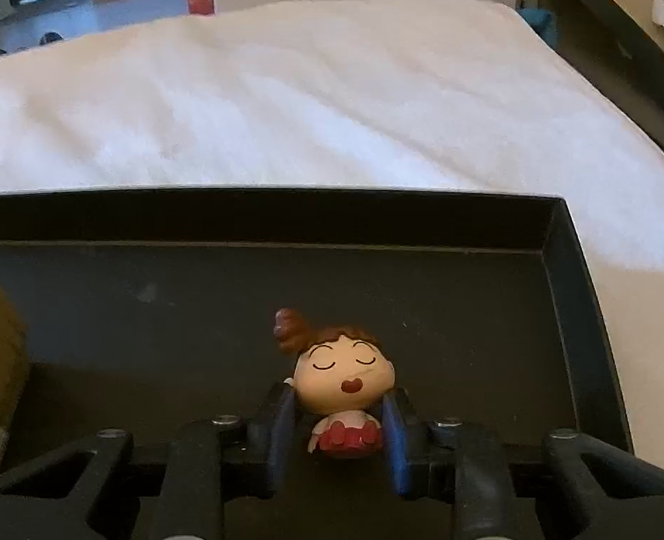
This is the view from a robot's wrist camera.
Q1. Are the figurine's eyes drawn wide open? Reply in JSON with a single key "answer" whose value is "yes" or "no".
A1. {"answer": "no"}

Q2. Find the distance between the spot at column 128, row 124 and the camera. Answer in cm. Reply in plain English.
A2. Looking through the camera, the spot at column 128, row 124 is about 38.2 centimetres away.

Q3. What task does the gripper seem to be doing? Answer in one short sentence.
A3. It seems to be picking up or placing a small figurine in a black tray.

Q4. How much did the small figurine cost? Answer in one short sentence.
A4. The photo doesn't show the figurine's price, so I can't tell.

